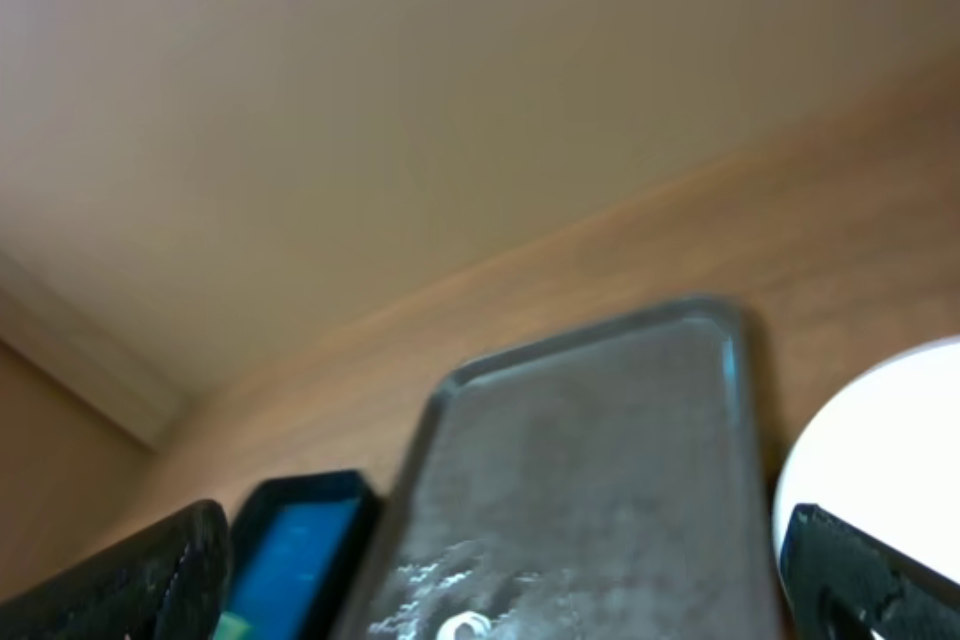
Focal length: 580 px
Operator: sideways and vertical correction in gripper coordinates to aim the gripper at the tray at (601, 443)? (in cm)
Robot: right: 6.6cm and down: 18.0cm
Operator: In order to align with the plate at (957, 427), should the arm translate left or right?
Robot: right
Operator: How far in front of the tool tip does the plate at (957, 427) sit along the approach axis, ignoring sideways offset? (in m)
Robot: 0.153m
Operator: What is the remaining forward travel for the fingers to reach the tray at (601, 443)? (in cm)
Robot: 26.5cm
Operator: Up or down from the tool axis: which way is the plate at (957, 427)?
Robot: down
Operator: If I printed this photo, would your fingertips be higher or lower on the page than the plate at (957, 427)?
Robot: lower
